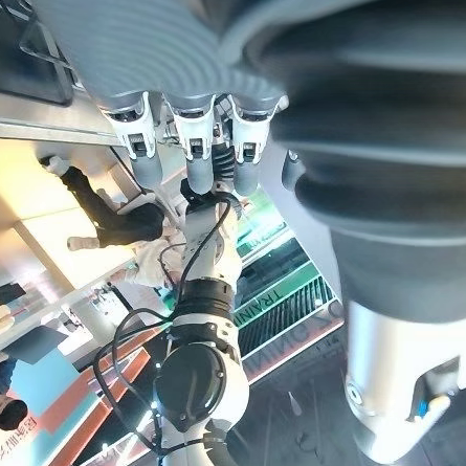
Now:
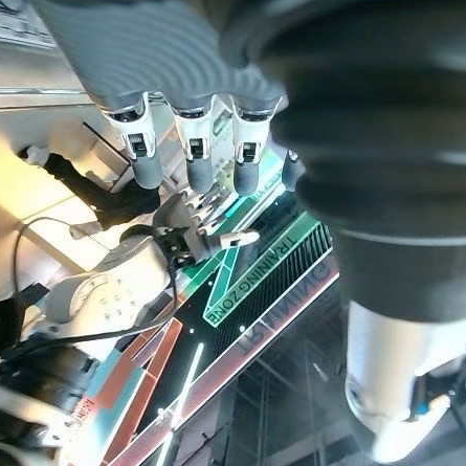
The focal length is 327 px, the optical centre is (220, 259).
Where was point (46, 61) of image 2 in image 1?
hidden
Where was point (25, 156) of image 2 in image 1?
[47, 164]
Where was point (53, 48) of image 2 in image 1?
hidden
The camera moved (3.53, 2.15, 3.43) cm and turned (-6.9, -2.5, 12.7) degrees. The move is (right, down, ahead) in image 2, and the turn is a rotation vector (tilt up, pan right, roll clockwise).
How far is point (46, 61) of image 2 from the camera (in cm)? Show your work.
Same point in image 1: hidden, so can't triangulate
Depth ≈ 44.0 cm
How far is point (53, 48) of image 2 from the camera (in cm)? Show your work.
Same point in image 1: hidden, so can't triangulate
Depth ≈ 45.4 cm
